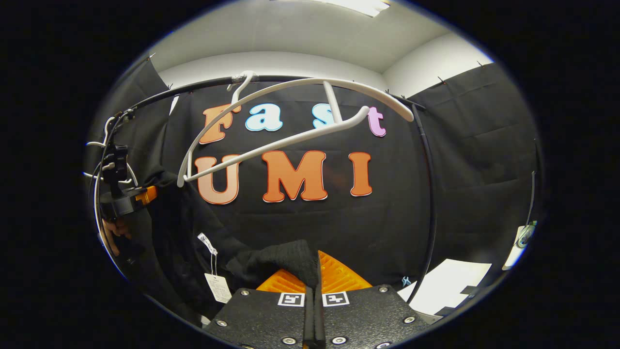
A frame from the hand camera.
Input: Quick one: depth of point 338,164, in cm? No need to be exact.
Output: About 106 cm.
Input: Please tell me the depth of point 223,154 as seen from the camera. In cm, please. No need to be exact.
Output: Its depth is about 91 cm.
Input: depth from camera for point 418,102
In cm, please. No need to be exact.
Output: Approximately 127 cm.
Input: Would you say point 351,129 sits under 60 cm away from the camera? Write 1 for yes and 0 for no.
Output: 0
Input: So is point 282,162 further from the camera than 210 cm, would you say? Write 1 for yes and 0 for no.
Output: 0
